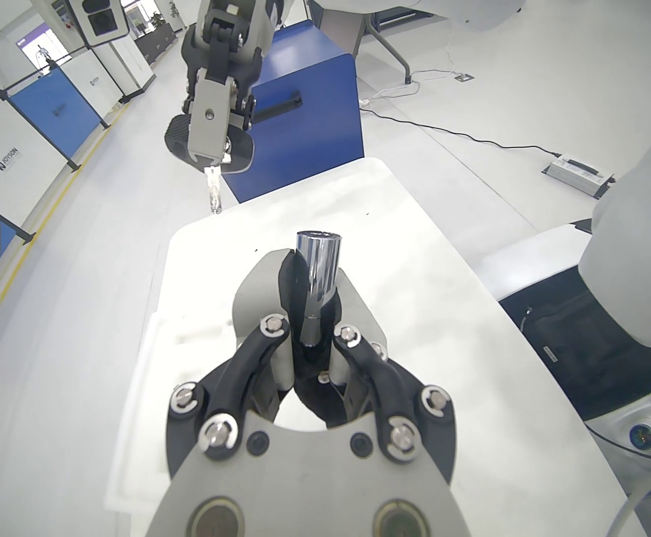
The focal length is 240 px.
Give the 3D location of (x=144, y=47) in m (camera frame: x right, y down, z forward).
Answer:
(-3.398, -4.584, 4.519)

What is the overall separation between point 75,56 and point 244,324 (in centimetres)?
599.6

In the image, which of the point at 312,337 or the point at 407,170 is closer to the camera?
the point at 312,337

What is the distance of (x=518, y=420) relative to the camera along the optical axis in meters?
0.266

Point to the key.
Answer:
(213, 194)

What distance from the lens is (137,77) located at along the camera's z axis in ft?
13.792

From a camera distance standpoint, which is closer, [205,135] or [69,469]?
[205,135]

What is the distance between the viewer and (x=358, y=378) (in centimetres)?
7.7

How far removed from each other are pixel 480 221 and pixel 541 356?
30.39 inches

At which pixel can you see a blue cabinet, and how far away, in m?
(305, 101), 0.563 m

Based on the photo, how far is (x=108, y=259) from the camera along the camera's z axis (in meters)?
1.749

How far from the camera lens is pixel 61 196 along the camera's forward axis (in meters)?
2.779

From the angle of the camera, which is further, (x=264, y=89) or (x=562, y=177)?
(x=562, y=177)

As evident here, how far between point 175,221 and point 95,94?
161.19 inches

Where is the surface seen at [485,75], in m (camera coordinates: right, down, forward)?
(1.453, -1.654, 1.889)

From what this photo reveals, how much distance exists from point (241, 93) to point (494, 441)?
0.417m

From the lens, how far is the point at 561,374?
1.731ft

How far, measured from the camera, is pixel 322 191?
60.2cm

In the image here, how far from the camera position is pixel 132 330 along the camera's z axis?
1.310 m
